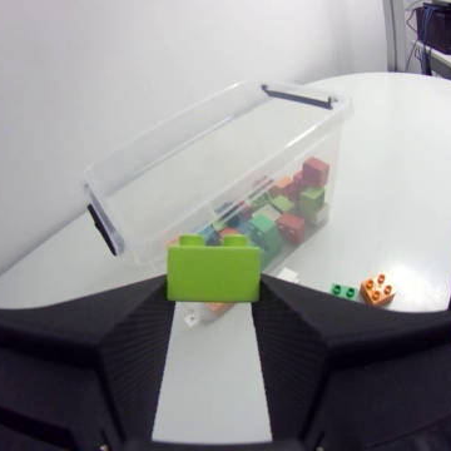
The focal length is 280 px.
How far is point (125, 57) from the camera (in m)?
0.507
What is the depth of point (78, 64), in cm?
45.8
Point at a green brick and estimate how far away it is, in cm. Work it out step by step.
Pixel: (214, 271)
Edge pixels: (168, 268), (259, 268)
Size in the image = 259 - 168 = 91 px
Real size ≈ 3.2 cm
Distance from the camera = focal length × real size / size in the image = 280 × 3.2 / 91 = 9.8 cm
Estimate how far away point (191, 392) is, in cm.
25.6
